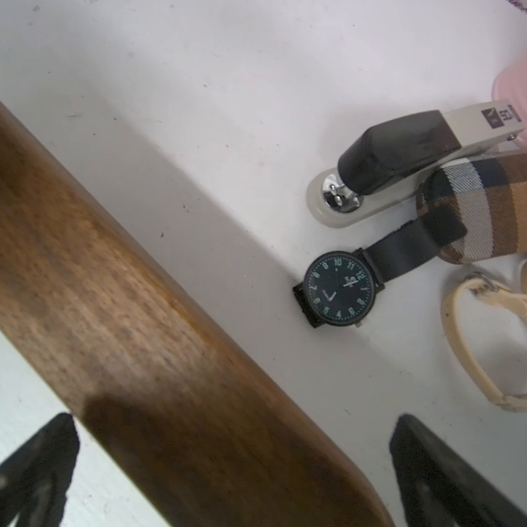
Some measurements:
<question>From the viewpoint of someone looking back toward the camera, is the black watch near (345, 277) on their right or left?</question>
<answer>left</answer>
<question>Swinging the camera to the left, is the black watch lost from view earlier or later than the middle of the current shot?</question>
<answer>earlier</answer>
